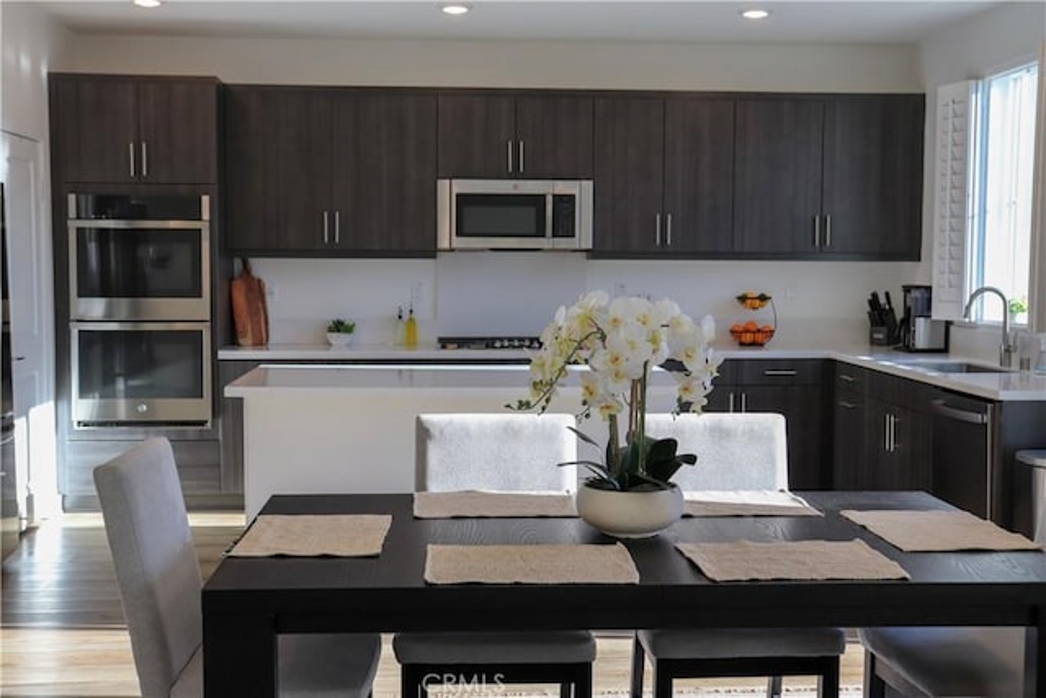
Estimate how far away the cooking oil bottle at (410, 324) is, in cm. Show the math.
Edges: (411, 307), (411, 347)
Physical size ~ 22.6 cm
Apparent size = 347 - 307 = 40 px
Focal length ~ 1050 px
Distance from the camera = focal length * physical size / apparent size = 1050 * 22.6 / 40 = 593.2 cm
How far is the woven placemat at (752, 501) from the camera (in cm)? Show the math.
Edges: (683, 510), (816, 508)
Physical size ~ 31.0 cm
Apparent size = sqrt((816 - 683)**2 + (510 - 508)**2) = 133 px
Distance from the camera = focal length * physical size / apparent size = 1050 * 31.0 / 133 = 244.7 cm
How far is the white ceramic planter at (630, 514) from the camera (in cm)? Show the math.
Edges: (576, 509), (683, 512)
Physical size ~ 21.4 cm
Apparent size = sqrt((683 - 576)**2 + (512 - 509)**2) = 107 px
Distance from the camera = focal length * physical size / apparent size = 1050 * 21.4 / 107 = 210.0 cm
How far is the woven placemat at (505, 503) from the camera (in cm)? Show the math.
Edges: (413, 504), (575, 502)
Physical size ~ 37.8 cm
Apparent size = sqrt((575 - 413)**2 + (504 - 502)**2) = 162 px
Distance from the camera = focal length * physical size / apparent size = 1050 * 37.8 / 162 = 245.0 cm
